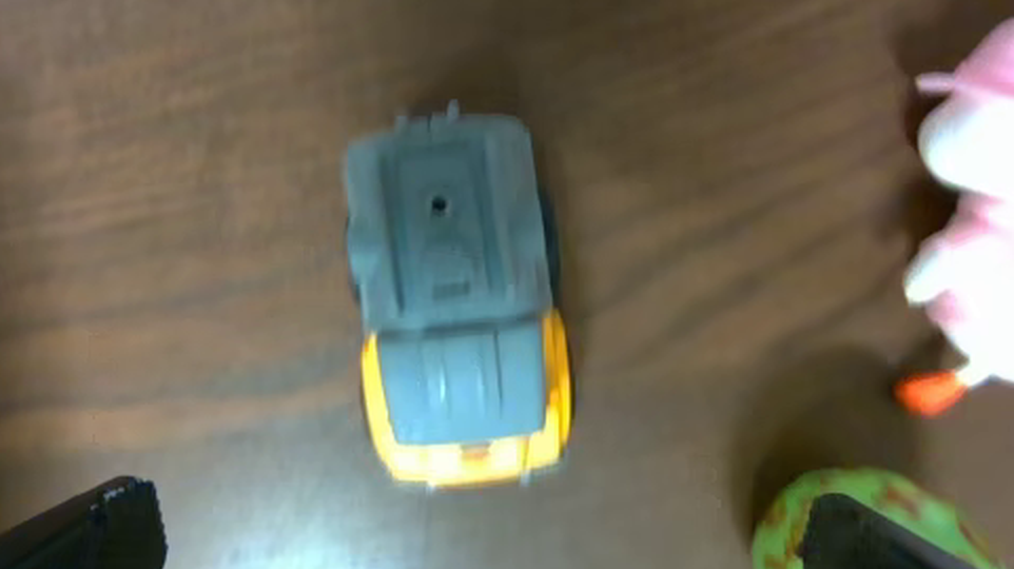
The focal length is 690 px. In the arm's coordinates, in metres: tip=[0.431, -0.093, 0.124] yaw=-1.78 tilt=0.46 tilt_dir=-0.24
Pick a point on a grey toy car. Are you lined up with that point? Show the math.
Grey toy car: at (452, 243)
Spot straight below the gripper: (473, 443)
Error right in the image ≈ -0.005 m
Error up in the image ≈ 0.048 m
Image right, in the arm's axes = (cos(yaw), sin(yaw)) = (cos(-1.78), sin(-1.78)) = (-0.208, -0.978)
Image up, in the arm's axes = (-sin(yaw), cos(yaw)) = (0.978, -0.208)
Move = error right * image right + error up * image up = -0.005 * (-0.208, -0.978) + 0.048 * (0.978, -0.208) = (0.048, -0.005) m
Target = tip + move = (0.431, -0.093) + (0.048, -0.005) = (0.479, -0.098) m
Distance to move = sqrt(0.048^2 + (-0.005)^2) = 0.048 m
Lined up (within 0.02 m)? 0.048 >= 0.02, so no
